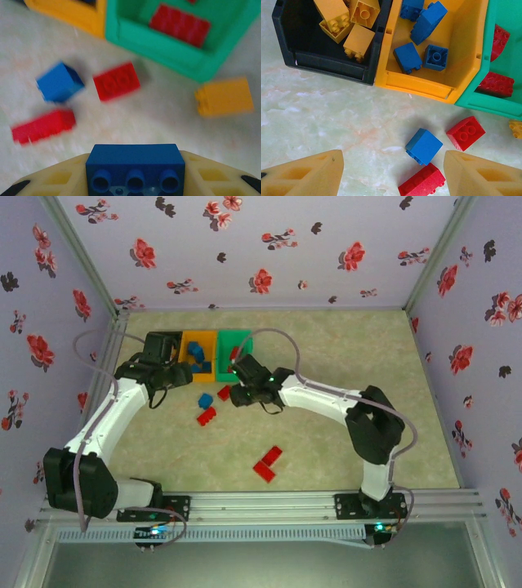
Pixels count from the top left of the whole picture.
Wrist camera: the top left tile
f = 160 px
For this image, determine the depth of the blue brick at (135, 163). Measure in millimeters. Roughly 74 mm.
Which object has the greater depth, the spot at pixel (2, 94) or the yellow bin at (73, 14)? It would be the spot at pixel (2, 94).
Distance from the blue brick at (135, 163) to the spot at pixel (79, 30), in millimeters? roughly 207 mm
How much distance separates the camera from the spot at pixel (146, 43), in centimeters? I'd estimate 16.1 cm.
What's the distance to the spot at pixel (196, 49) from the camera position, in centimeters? About 14.6 cm from the camera.
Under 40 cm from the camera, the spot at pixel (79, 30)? Yes.
